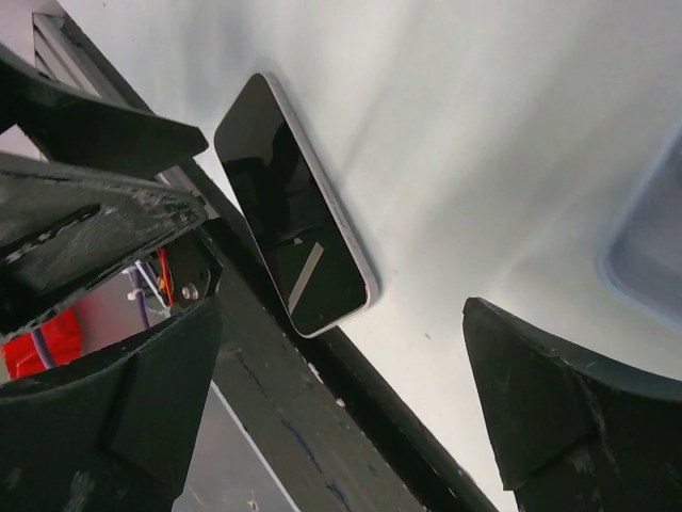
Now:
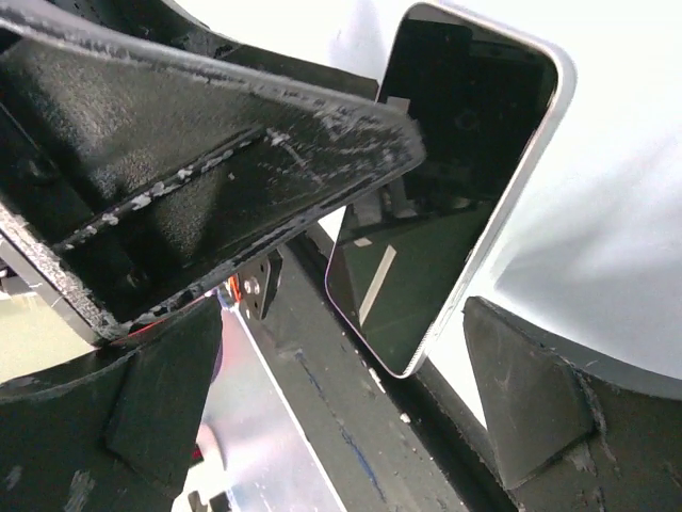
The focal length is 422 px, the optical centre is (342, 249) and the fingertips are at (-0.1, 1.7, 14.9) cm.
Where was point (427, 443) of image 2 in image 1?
[360, 421]
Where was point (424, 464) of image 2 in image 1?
[357, 438]
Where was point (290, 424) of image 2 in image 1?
[226, 416]
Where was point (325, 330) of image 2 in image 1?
[266, 331]
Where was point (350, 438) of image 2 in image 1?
[288, 424]
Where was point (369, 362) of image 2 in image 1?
[308, 357]
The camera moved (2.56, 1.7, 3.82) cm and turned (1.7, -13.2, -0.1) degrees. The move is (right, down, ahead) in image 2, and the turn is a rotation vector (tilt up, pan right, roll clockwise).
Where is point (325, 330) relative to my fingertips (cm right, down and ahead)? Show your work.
Same point in image 1: (266, 331)
Lens distortion: small
Corrected for the turn = (266, 331) rotated by (-1.7, 13.2, 0.1) degrees = (364, 343)
Parallax in x = 364 − 325 = 39 px
Pixels from centre = 364 − 342 = 22 px
Depth = (focal length × move right − pixels from centre × move ahead) ÷ parallax = (422 × 2.56 − 22 × 3.82) ÷ 39 = (1080.32 − 84.04) ÷ 39 = 996.28 ÷ 39 = 25.5 cm
Right of the camera = (x − centre x) × depth ÷ focal length = (325 − 342) × 25.5 ÷ 422 = -1.0 cm
Down from the camera = (y − centre y) × depth ÷ focal length = (330 − 249) × 25.5 ÷ 422 = 4.9 cm
From the fingertips = (right, down, depth) − fingertips = (-1.0, 4.9, 25.5) − (-0.1, 1.7, 14.9) = (-0.9, 3.2, 10.6) cm
Between the fingers? no
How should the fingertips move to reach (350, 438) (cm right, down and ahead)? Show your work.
Same point in image 1: (288, 424)
Lens distortion: small
Corrected for the turn = (288, 424) rotated by (-1.7, 13.2, 0.1) degrees = (385, 438)
Parallax in x = 385 − 350 = 35 px
Pixels from centre = 385 − 342 = 43 px
Depth = (focal length × move right − pixels from centre × move ahead) ÷ parallax = (422 × 2.56 − 43 × 3.82) ÷ 35 = (1080.32 − 164.26) ÷ 35 = 916.06 ÷ 35 = 26.2 cm
Right of the camera ≈ 0.5 cm
Down from the camera ≈ 12.0 cm
From the fingertips = (right, down, depth) − fingertips = (0.5, 12.0, 26.2) − (-0.1, 1.7, 14.9) = (0.6, 10.3, 11.3) cm
Between the fingers? no
